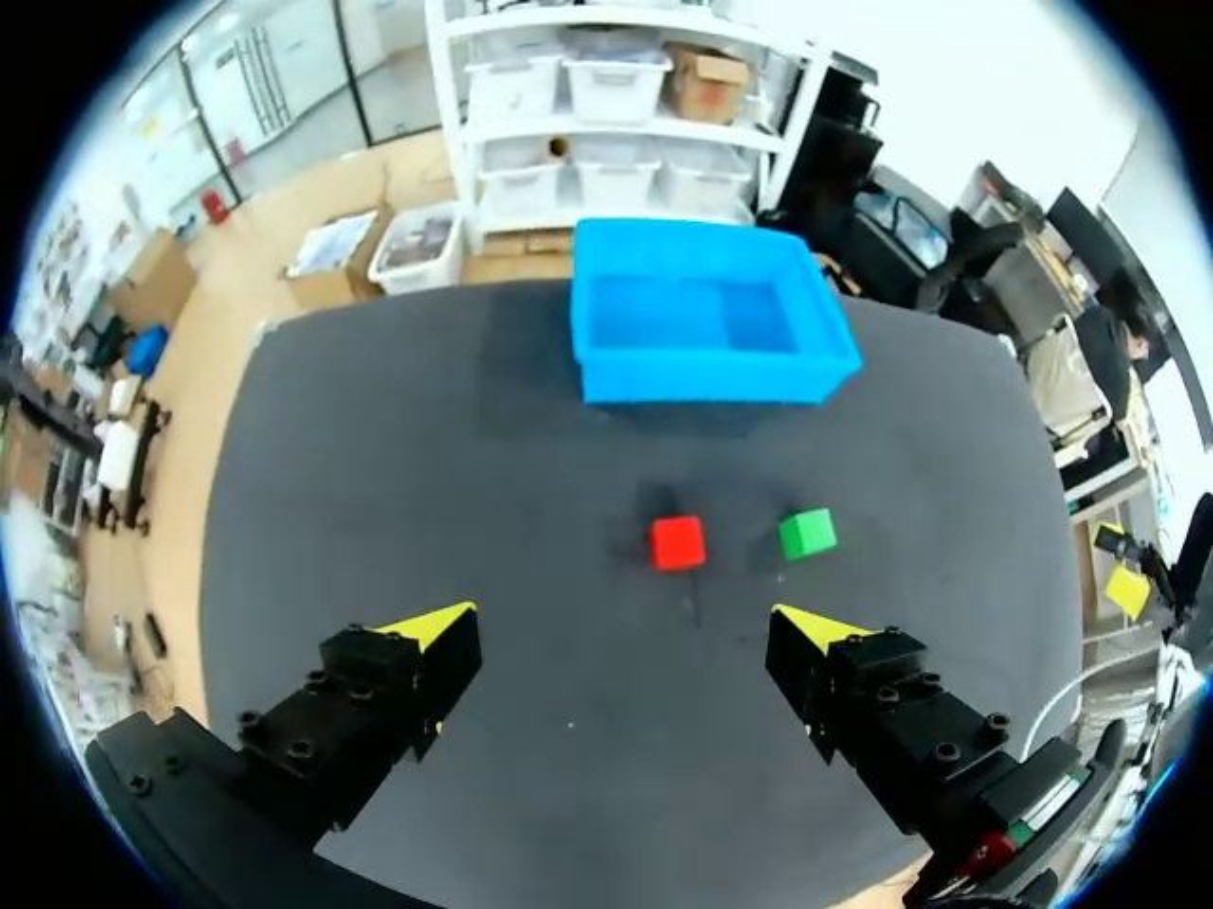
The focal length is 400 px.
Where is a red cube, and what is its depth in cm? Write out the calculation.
Position in the image: (679, 546)
Edges: (677, 516), (677, 572)
Size in the image = 572 - 516 = 56 px
Physical size ≈ 3.8 cm
Distance from the camera = focal length · physical size / size in the image = 400 · 3.8 / 56 = 27.1 cm
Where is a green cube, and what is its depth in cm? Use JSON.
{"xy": [810, 533], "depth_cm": 26.7}
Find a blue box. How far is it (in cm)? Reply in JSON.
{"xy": [711, 375], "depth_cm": 29.2}
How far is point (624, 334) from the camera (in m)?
0.35
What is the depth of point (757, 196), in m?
1.31
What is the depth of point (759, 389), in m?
0.31
